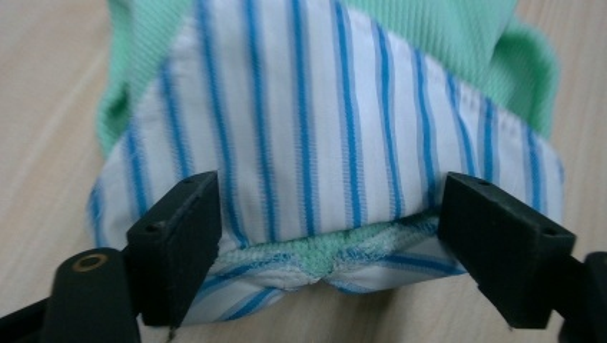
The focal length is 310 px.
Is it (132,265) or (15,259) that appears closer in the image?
(132,265)

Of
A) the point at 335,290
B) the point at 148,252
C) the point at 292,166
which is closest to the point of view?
the point at 148,252

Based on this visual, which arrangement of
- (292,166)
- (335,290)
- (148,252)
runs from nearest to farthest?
(148,252), (292,166), (335,290)

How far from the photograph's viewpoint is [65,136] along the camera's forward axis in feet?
0.396

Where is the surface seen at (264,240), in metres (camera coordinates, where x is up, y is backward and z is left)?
(-0.021, -0.094, 0.012)

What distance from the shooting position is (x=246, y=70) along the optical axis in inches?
3.57

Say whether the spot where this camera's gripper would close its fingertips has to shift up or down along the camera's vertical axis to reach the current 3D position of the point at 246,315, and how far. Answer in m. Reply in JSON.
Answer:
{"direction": "down", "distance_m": 0.035}

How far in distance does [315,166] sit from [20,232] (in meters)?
0.110

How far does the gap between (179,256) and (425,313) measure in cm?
9.2

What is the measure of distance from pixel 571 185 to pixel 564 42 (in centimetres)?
7.1

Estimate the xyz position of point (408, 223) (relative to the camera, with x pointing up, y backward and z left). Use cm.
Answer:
(-1.6, -9.8, -3.3)

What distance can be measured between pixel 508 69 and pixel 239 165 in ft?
0.368

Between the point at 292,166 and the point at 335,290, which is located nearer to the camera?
the point at 292,166

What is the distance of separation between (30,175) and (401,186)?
13.4 centimetres

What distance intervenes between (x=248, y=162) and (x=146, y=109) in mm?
35

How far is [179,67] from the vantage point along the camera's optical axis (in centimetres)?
9.3

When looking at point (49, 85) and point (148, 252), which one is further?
point (49, 85)

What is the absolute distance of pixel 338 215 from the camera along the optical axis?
91mm

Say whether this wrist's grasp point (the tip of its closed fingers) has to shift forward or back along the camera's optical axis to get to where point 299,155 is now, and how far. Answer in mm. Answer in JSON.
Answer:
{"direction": "back", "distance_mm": 23}

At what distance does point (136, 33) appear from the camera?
4.00 inches

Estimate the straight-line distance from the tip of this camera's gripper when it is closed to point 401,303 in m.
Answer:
0.049

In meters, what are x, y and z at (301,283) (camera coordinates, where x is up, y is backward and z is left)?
(-0.033, -0.091, 0.001)

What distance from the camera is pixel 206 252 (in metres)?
0.081

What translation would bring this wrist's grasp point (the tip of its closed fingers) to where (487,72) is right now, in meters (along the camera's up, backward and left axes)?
(0.045, -0.002, -0.059)

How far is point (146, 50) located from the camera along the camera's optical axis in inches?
4.01

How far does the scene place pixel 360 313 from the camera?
0.112 meters

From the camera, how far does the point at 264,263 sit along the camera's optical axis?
9.2 cm
